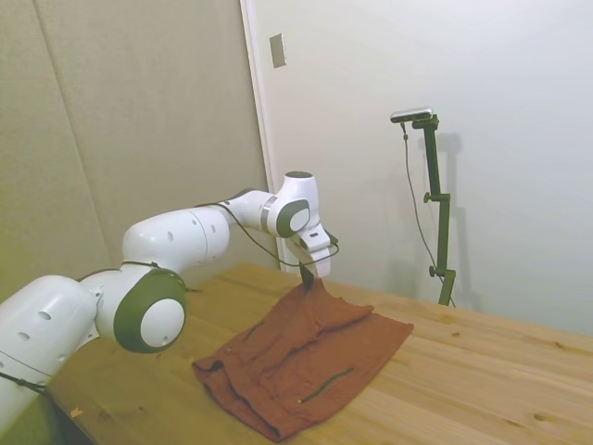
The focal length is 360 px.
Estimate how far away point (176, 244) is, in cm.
57.8
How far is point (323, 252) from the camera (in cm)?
89.8
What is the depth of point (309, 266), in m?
0.937
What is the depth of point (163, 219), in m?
0.592
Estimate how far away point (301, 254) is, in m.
0.969
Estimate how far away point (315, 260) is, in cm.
88.9
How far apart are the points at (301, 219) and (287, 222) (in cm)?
4.5
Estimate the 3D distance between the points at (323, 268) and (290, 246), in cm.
16.0
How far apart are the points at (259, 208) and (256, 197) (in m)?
0.038
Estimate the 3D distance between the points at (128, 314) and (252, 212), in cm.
40.6
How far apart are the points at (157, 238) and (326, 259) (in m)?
0.451
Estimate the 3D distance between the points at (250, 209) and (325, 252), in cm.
21.4
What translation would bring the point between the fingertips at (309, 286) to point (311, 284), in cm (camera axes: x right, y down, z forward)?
0.7, -1.0, -1.3
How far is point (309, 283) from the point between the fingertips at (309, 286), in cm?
2.5
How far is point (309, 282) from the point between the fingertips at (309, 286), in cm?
2.7
